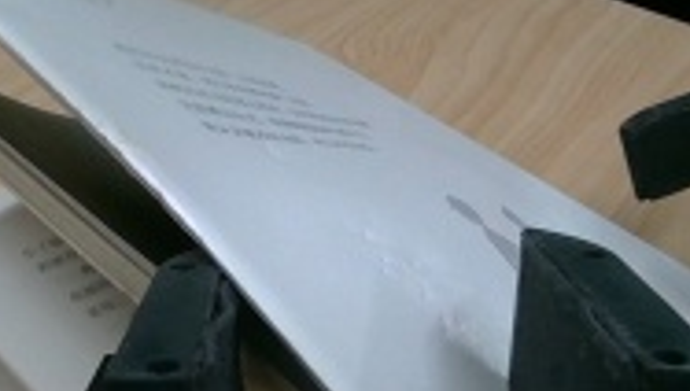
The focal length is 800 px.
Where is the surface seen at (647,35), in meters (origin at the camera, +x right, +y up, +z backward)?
(0.154, 0.081, -0.425)

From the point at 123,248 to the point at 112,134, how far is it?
2.2 cm

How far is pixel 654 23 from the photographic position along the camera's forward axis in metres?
0.439

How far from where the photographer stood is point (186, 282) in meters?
0.086

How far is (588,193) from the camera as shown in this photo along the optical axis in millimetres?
293

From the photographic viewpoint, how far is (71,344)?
0.497ft

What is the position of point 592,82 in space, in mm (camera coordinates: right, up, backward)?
(110, 50, -369)

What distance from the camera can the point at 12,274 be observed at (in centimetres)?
16.6

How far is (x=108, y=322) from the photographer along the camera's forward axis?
0.529 feet

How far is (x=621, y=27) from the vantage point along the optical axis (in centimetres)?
42.9

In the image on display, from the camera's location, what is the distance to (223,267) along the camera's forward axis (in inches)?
3.44
